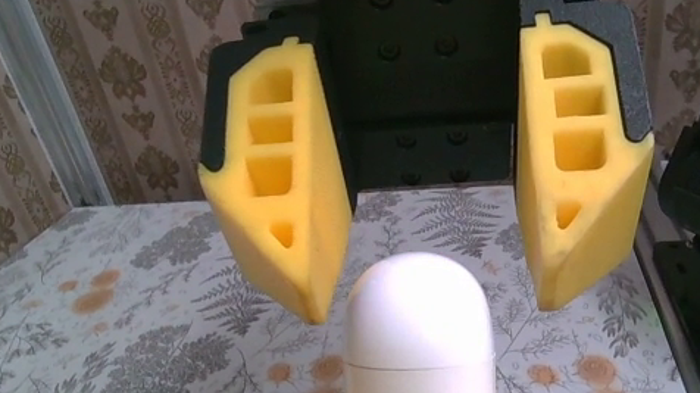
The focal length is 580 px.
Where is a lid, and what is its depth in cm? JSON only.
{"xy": [418, 308], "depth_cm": 7.4}
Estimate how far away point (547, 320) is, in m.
0.467
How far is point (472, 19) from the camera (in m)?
0.153
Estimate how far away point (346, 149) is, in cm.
17.5
